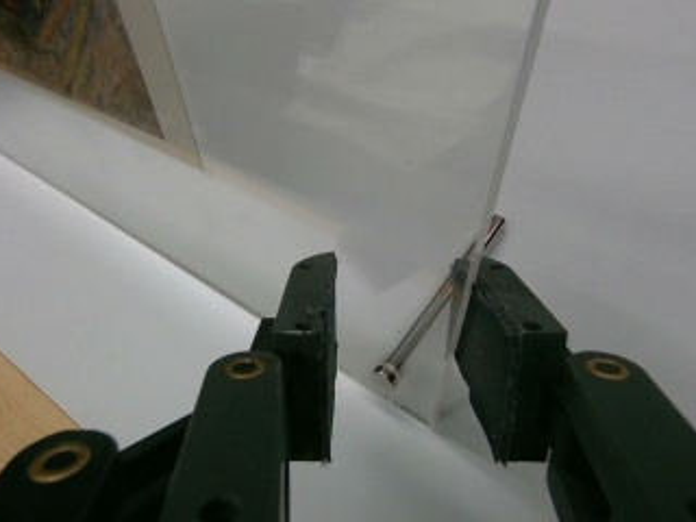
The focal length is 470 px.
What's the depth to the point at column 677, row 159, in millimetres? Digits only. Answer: 160
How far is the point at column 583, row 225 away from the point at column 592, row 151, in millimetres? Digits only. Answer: 34
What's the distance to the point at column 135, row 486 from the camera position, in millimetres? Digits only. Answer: 62
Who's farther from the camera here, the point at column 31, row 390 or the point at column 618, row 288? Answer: point at column 31, row 390
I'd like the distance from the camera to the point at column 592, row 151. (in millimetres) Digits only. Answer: 168
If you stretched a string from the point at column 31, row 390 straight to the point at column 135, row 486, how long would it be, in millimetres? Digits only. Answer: 135
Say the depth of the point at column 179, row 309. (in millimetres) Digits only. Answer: 174
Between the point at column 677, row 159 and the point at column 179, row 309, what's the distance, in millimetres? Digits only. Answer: 183
